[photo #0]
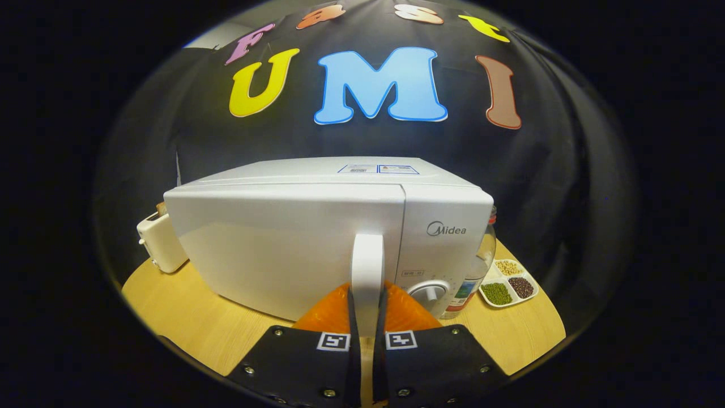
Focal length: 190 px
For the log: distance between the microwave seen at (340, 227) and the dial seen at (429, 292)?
0.108 m

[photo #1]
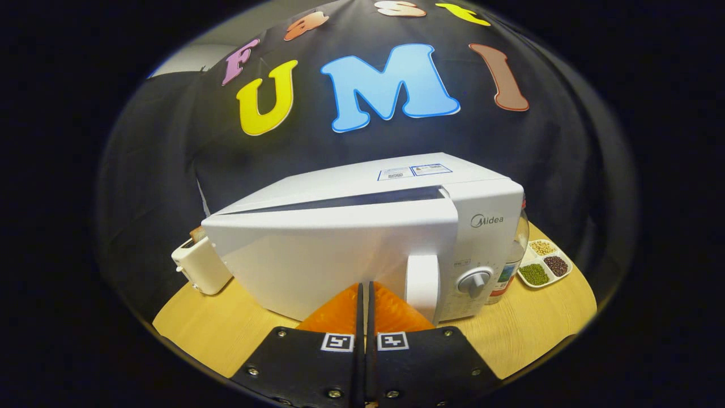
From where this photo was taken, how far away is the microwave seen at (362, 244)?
0.127 m

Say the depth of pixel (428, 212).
0.111 m

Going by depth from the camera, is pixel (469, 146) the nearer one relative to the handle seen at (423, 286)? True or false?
false

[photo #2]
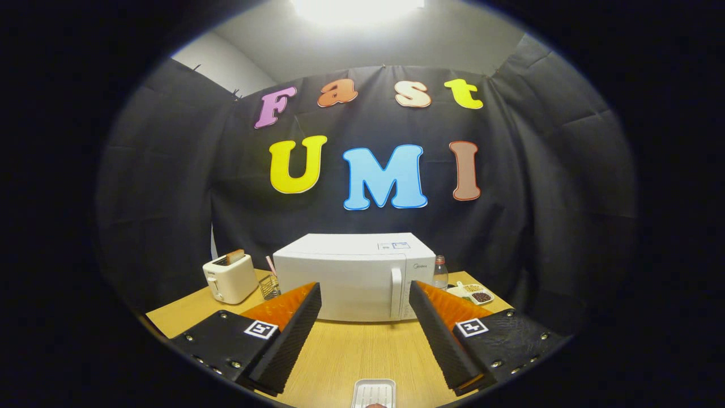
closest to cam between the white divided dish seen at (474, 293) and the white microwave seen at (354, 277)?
the white microwave

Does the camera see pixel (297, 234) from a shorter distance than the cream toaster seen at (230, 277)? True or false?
false

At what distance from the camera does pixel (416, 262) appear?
0.399 m

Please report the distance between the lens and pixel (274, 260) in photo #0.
0.147 m

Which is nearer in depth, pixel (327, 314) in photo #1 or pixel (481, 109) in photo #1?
pixel (327, 314) in photo #1

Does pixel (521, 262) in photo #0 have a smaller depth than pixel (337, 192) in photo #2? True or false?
true

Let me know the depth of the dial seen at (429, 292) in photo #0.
0.150 m

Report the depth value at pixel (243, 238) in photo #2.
0.853 m

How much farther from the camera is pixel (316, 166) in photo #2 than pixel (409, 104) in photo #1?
0.422 m

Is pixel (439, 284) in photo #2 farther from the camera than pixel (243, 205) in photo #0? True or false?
true

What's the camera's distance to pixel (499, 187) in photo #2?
0.687 m

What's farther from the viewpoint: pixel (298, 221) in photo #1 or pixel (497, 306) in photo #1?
pixel (497, 306) in photo #1

